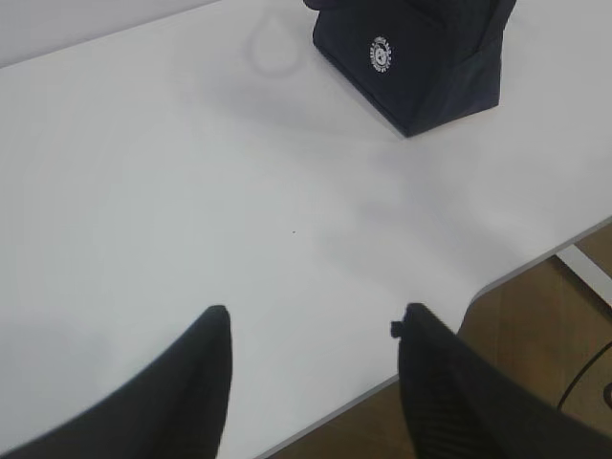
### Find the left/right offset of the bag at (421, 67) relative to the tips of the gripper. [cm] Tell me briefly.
Maybe 10.6 centimeters right.

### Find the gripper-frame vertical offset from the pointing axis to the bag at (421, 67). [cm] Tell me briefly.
The gripper should go 4.1 centimeters up.

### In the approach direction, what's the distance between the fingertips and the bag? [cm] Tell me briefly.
About 37.5 centimeters.

